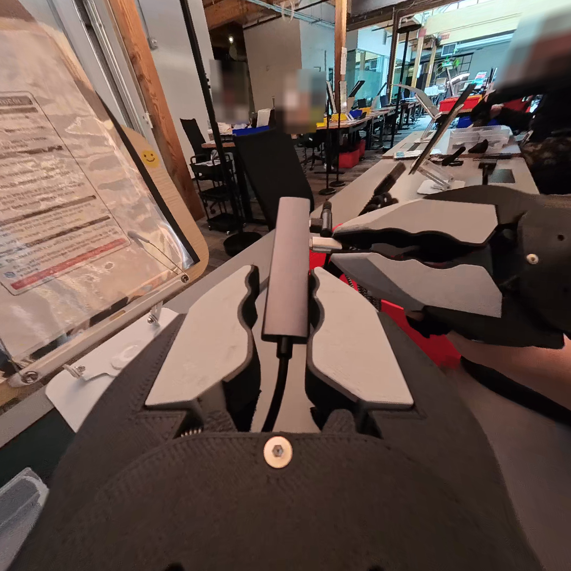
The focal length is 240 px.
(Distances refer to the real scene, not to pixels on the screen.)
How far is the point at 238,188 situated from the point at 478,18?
619.5cm

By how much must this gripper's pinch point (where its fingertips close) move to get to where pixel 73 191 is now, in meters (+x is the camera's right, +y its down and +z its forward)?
(-0.249, -0.101, 0.138)

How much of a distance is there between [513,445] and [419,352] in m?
0.331

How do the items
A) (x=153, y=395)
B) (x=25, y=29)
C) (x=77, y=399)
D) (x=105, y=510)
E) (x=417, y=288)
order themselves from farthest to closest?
(x=77, y=399)
(x=25, y=29)
(x=417, y=288)
(x=153, y=395)
(x=105, y=510)

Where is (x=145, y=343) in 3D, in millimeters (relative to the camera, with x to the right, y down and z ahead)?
(-257, 105, 439)

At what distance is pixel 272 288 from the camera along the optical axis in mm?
121

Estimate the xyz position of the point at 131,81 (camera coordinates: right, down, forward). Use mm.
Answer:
(-2287, -3022, 3546)

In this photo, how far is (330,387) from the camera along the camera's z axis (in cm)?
6.7

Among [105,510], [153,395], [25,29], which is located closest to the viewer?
[105,510]

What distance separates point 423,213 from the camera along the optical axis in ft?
0.448

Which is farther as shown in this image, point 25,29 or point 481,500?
point 25,29

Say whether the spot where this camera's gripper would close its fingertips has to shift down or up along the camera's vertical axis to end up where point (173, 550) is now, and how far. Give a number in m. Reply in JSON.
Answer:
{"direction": "down", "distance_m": 0.052}

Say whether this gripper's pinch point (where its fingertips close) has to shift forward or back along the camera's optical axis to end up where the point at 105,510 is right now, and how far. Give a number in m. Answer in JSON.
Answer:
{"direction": "back", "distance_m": 0.101}

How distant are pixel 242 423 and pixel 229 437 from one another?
0.305 m

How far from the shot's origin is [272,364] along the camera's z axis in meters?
0.388

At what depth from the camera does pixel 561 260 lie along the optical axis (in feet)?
0.422

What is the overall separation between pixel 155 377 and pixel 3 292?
29.8cm

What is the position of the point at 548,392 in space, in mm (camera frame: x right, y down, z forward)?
(207, 84, 189)

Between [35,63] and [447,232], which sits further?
[35,63]

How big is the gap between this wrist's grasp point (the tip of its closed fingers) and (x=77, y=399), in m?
0.429

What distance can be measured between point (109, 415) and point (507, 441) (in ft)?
1.299

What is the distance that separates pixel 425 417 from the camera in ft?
0.196

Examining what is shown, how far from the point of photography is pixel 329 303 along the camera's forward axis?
98 mm

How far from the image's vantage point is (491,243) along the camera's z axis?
0.146 metres

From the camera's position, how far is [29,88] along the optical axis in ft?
0.836

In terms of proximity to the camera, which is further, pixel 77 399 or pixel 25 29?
pixel 77 399

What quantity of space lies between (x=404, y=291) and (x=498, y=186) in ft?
0.290
